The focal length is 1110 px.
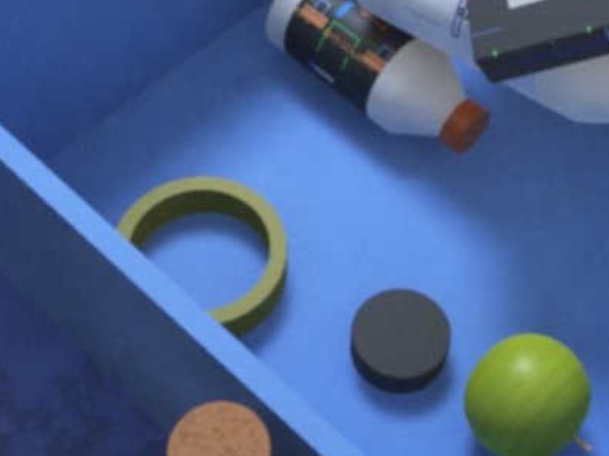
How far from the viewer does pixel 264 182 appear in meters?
0.655

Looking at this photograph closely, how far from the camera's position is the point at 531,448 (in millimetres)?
525

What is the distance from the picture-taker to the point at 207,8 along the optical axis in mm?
684

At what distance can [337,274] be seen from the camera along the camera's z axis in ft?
2.043

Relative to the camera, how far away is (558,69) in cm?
54.1

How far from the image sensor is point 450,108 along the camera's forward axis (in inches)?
24.83

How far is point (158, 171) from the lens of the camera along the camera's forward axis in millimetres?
659

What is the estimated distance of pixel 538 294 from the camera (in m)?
0.616
